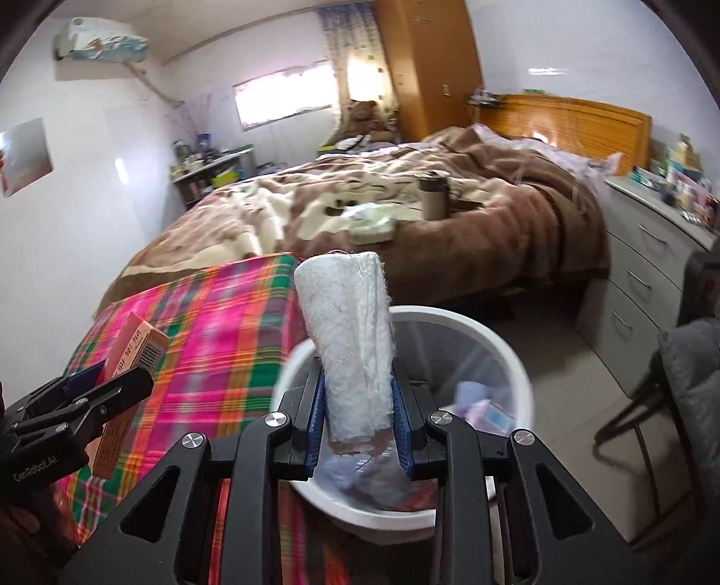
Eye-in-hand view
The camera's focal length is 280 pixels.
(1) If I'm looking through this camera, how far away is the spot at pixel (357, 134)?
Solution: It's roughly 2221 millimetres from the lens.
(2) If I'm looking through this camera, how far away is the spot at pixel (337, 213)?
Solution: It's roughly 792 millimetres from the lens.
(3) If I'm looking through this camera, how far away is the spot at pixel (239, 349)?
Solution: It's roughly 323 millimetres from the lens.
(4) If I'm looking through this camera, how far away is the spot at pixel (528, 255)?
Solution: It's roughly 603 millimetres from the lens.
(5) If I'm looking through this camera, how far away is the spot at pixel (556, 183)?
Solution: It's roughly 619 millimetres from the lens.
(6) If I'm looking through this camera, how far away is the spot at pixel (397, 147)?
Solution: It's roughly 1584 millimetres from the lens.
(7) Could you estimate how far the spot at pixel (399, 142) is from the camera?
Solution: It's about 2370 millimetres away.
(8) How much is the distance from the spot at pixel (337, 213) to the spot at pixel (357, 134)?
Solution: Straight line: 1904 millimetres.
